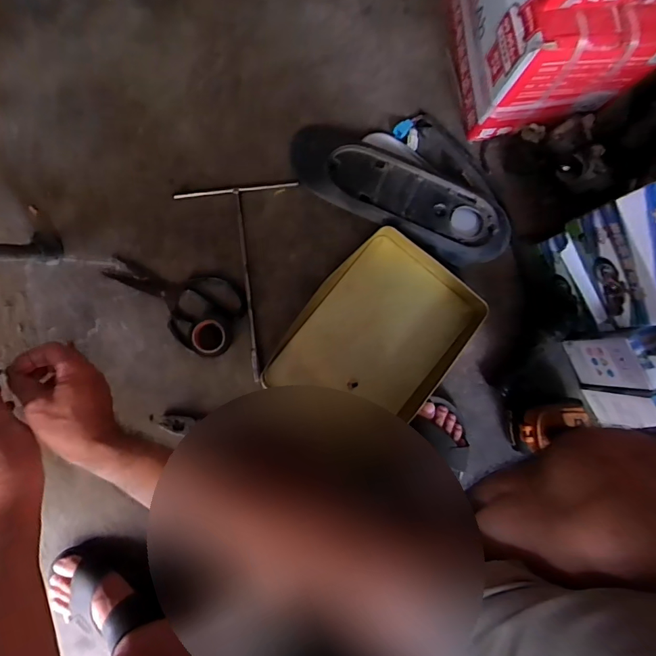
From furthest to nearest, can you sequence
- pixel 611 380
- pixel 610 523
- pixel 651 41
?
1. pixel 611 380
2. pixel 651 41
3. pixel 610 523

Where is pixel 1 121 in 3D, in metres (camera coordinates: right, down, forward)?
(-0.520, -0.329, 0.672)

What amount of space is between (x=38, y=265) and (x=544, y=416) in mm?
800

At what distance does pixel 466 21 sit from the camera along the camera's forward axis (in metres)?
0.66

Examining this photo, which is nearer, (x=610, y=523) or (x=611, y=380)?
(x=610, y=523)

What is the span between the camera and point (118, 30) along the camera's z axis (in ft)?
2.28

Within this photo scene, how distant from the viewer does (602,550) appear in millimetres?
231

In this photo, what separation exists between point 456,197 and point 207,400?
509 mm

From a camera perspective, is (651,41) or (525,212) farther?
(525,212)

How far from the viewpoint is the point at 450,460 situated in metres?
0.64

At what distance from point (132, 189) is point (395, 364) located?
0.51 metres

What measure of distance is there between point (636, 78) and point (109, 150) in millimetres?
777

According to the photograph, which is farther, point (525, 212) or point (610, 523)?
point (525, 212)

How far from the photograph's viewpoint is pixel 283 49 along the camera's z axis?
710mm

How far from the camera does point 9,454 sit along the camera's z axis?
354mm

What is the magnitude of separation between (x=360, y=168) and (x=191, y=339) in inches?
14.89

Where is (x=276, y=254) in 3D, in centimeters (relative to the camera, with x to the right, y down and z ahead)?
(-8.3, -11.9, 68.5)

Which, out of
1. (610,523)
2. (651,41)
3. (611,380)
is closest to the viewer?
(610,523)

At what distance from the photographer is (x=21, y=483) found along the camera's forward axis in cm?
35.5

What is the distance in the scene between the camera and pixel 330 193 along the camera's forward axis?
0.68 metres

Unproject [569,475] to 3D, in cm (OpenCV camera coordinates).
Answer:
(15.2, 9.3, 26.6)

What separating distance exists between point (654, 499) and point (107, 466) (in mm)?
401

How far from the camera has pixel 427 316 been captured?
0.66m
